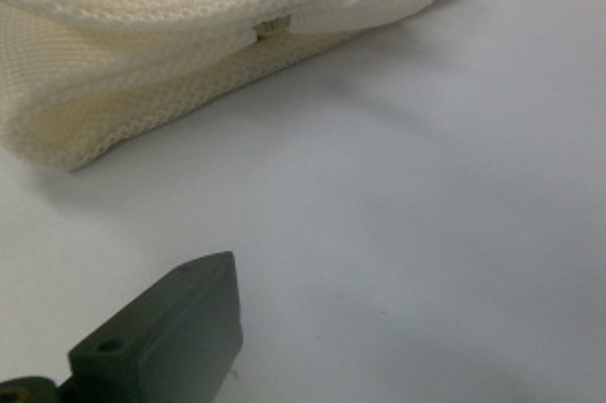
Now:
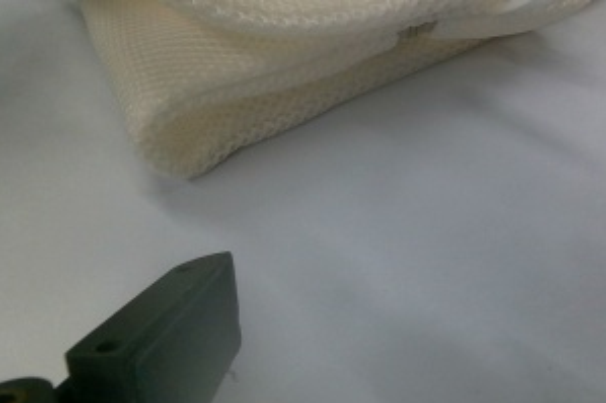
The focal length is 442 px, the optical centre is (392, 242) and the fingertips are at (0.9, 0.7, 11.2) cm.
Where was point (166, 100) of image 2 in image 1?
[28, 94]
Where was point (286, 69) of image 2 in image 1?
[150, 64]
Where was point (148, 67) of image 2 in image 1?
[13, 65]
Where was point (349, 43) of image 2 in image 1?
[208, 38]
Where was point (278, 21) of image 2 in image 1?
[123, 17]
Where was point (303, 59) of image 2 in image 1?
[164, 54]
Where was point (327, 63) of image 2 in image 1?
[192, 58]
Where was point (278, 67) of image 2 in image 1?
[141, 62]
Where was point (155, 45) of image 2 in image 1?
[21, 44]
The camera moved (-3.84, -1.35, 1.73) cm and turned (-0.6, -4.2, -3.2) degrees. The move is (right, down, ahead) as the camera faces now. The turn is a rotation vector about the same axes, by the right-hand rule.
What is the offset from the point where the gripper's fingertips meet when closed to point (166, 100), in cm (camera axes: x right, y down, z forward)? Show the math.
Same point in image 1: (28, 94)
Lens distortion: small
Without the rotation = (28, 94) rotated by (0.6, 4.2, 3.2) degrees = (86, 79)
Shift in x = 86 - 166 = -80 px
Pixels from centre = 86 - 392 = -306 px
Depth = (focal length * move right - pixels from centre * move ahead) / shift = (442 * (-3.84) - (-306) * 1.73) / (-80) = (-1697.28 - (-529.38)) / (-80) = -1167.9 / (-80) = 14.6 cm
Right of the camera = (x - centre x) * depth / focal length = (166 - 392) * 14.6 / 442 = -7.5 cm
Down from the camera = (y - centre y) * depth / focal length = (100 - 242) * 14.6 / 442 = -4.7 cm
Offset = (right, down, depth) - fingertips = (-7.5, -4.7, 14.6) - (0.9, 0.7, 11.2) = (-8.4, -5.4, 3.4) cm
Would the fingertips close on that exact spot? no
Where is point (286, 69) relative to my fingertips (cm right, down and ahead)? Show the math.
Same point in image 1: (150, 64)
Lens distortion: small
Without the rotation = (150, 64) rotated by (0.6, 4.2, 3.2) degrees = (200, 53)
Shift in x = 200 - 286 = -86 px
Pixels from centre = 200 - 392 = -192 px
Depth = (focal length * move right - pixels from centre * move ahead) / shift = (442 * (-3.84) - (-192) * 1.73) / (-86) = (-1697.28 - (-332.16)) / (-86) = -1365.12 / (-86) = 15.9 cm
Right of the camera = (x - centre x) * depth / focal length = (286 - 392) * 15.9 / 442 = -3.8 cm
Down from the camera = (y - centre y) * depth / focal length = (69 - 242) * 15.9 / 442 = -6.2 cm
Offset = (right, down, depth) - fingertips = (-3.8, -6.2, 15.9) - (0.9, 0.7, 11.2) = (-4.7, -6.9, 4.7) cm
Would the fingertips close on that exact spot? no
